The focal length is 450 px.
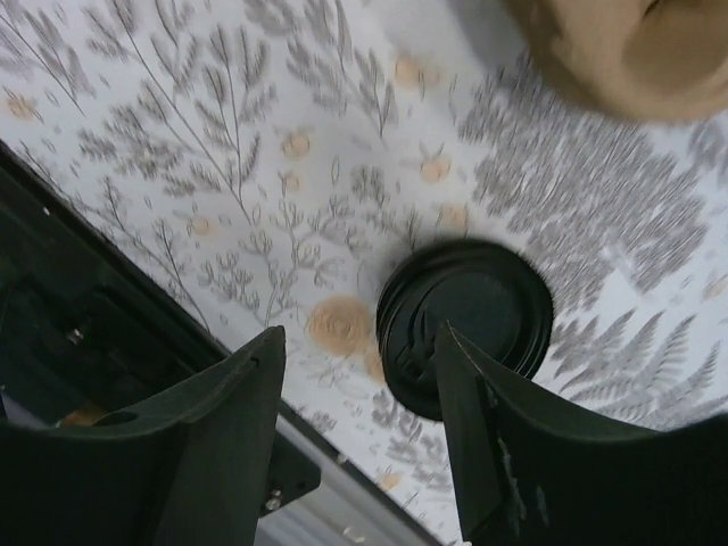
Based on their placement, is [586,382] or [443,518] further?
[443,518]

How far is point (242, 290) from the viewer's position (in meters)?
0.254

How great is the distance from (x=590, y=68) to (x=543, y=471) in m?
0.124

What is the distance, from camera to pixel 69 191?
0.227m

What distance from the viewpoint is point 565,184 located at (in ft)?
0.744

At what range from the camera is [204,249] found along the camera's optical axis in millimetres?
242

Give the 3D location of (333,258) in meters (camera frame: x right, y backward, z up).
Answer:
(-0.017, -0.245, 0.011)

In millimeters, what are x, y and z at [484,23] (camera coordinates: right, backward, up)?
(52, -194, 112)

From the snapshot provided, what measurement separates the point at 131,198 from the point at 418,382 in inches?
7.02

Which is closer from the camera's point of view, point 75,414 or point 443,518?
point 75,414

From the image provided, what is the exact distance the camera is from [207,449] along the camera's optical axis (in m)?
0.078

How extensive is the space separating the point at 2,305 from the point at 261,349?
0.227m

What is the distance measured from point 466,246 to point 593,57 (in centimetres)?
10.1

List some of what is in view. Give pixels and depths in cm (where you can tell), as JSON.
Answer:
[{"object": "loose black lid", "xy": [469, 324], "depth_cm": 23.3}, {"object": "cardboard carrier", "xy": [637, 58]}]

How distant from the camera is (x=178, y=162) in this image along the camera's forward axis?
0.725ft

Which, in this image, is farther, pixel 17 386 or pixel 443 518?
pixel 443 518

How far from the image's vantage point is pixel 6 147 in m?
0.219

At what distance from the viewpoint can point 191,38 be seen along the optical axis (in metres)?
0.196
